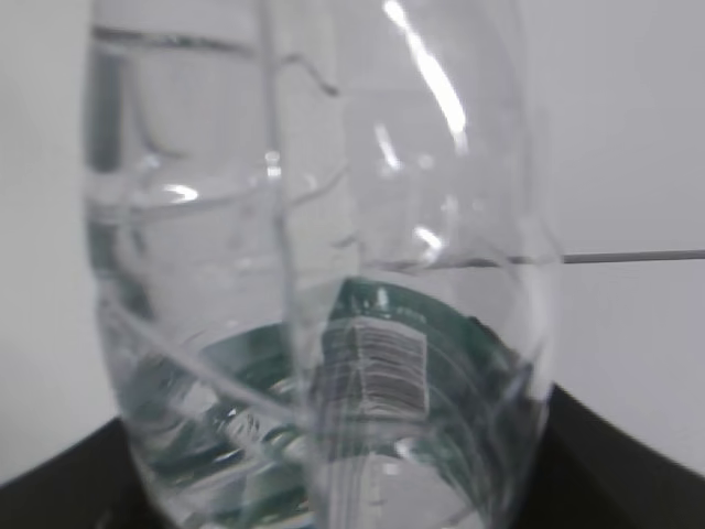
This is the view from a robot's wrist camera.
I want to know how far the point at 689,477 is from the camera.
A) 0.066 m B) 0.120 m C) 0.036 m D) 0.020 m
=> A) 0.066 m
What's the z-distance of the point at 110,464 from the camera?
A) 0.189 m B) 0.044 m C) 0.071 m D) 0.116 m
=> C) 0.071 m
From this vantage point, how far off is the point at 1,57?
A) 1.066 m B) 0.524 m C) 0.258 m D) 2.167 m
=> C) 0.258 m
